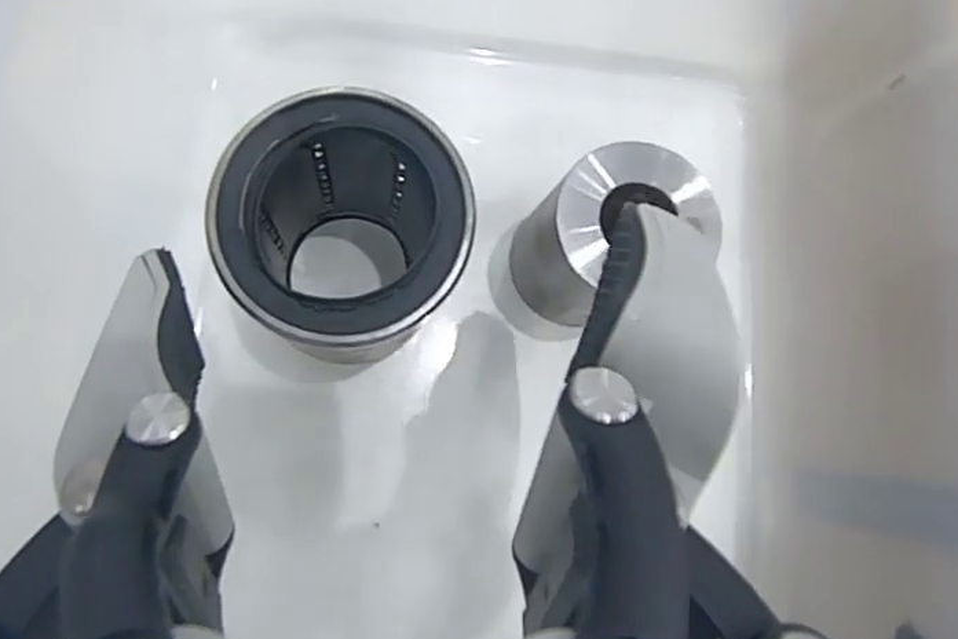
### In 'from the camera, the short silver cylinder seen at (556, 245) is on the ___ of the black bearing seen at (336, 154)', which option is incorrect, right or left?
Left.

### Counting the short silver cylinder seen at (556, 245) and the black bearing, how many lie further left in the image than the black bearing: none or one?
None.

